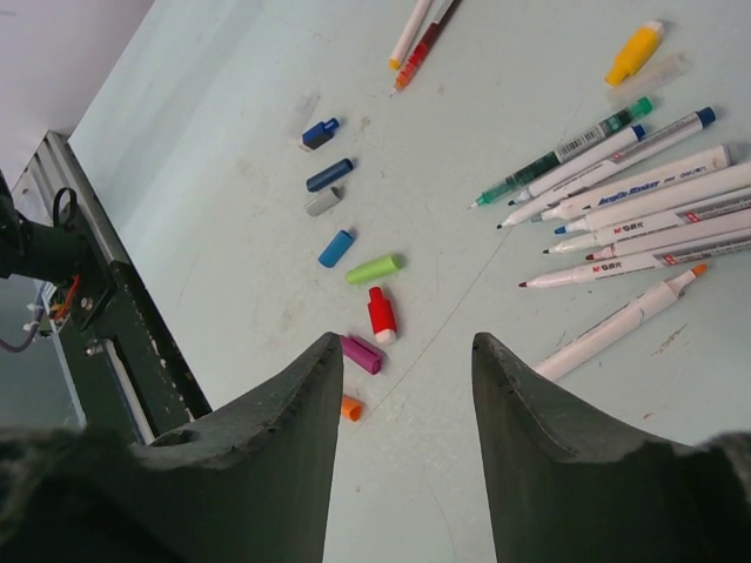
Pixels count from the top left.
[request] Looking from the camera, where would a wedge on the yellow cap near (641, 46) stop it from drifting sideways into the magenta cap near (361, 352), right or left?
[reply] Left.
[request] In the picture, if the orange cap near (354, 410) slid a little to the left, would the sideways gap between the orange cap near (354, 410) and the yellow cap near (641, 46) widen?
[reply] Yes.
